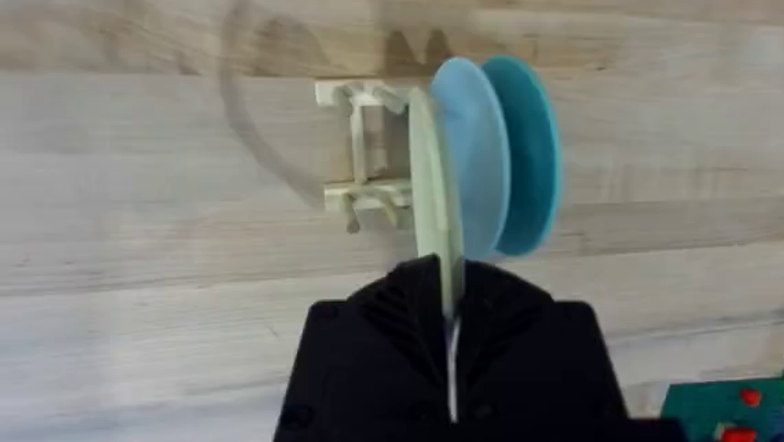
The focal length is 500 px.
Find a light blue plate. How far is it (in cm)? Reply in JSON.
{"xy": [462, 91], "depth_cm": 26.3}
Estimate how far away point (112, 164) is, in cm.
29.8
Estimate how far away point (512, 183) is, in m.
0.271
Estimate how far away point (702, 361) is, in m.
0.494
